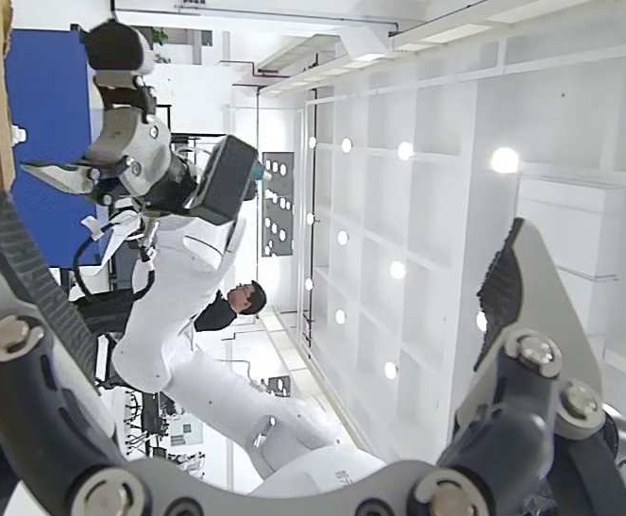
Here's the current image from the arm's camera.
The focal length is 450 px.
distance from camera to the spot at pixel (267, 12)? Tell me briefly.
The spot at pixel (267, 12) sits about 6.88 m away.
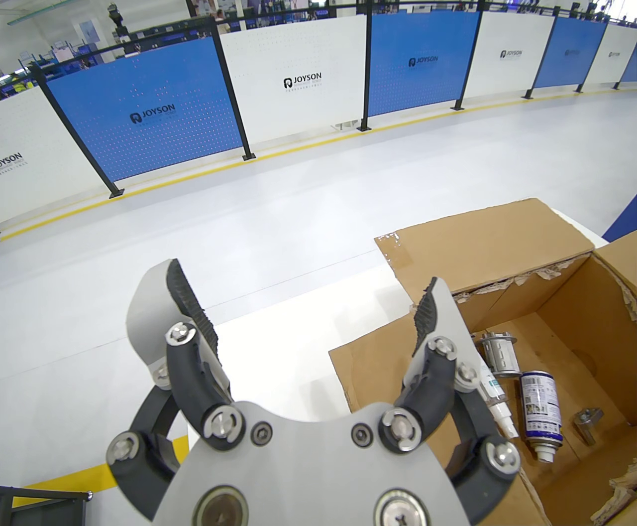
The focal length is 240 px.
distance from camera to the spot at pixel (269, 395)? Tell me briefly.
The spot at pixel (269, 395) sits about 0.38 m away.
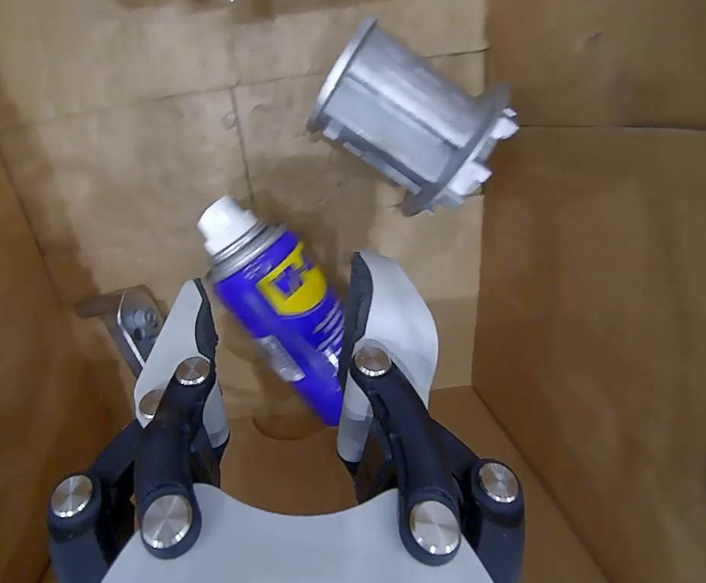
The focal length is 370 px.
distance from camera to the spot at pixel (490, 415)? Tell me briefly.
The spot at pixel (490, 415) sits about 0.21 m away.
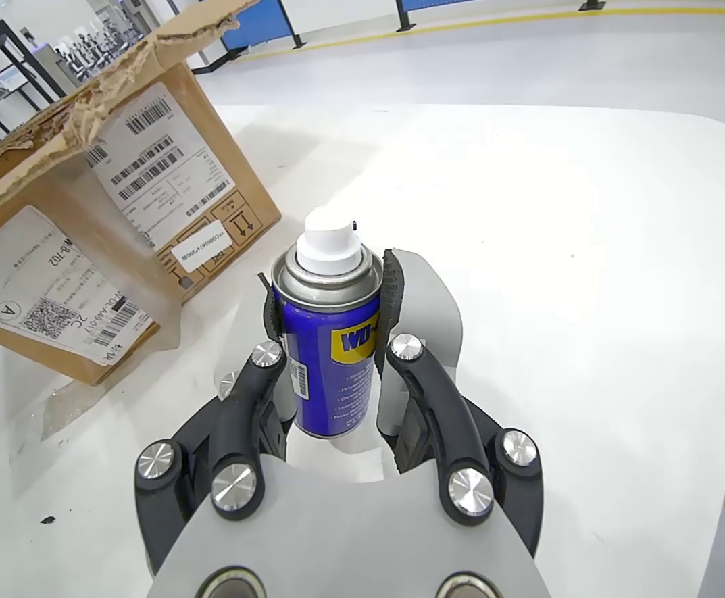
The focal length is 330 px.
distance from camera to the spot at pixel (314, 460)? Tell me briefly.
The spot at pixel (314, 460) sits about 0.20 m away.
